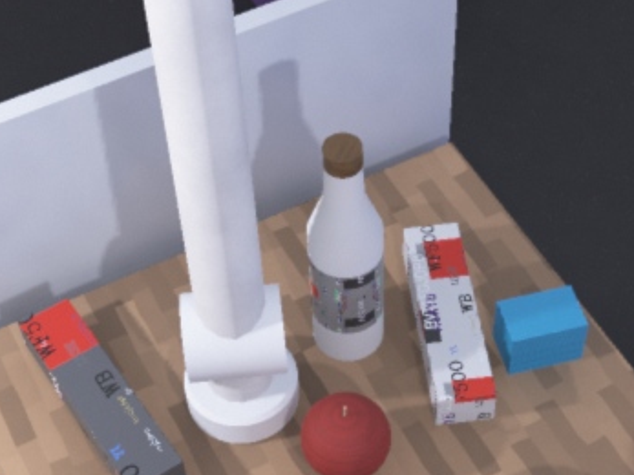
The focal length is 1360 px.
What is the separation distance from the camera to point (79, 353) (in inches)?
43.97

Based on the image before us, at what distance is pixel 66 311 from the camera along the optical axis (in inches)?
45.07

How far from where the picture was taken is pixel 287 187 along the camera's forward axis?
126.9 cm

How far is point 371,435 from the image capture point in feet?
3.39

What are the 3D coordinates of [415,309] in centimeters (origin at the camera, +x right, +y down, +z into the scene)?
(8.4, 6.2, 116.3)

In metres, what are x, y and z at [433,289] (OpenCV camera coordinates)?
(0.098, 0.044, 1.145)

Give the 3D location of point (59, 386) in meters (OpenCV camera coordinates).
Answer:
(-0.211, 0.122, 1.106)

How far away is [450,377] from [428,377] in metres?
0.04

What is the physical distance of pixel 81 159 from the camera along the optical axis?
111.7 cm

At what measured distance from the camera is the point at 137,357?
3.799 feet

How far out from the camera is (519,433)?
1.10 meters

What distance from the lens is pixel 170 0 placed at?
0.81 meters

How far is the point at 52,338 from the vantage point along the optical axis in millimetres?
1127
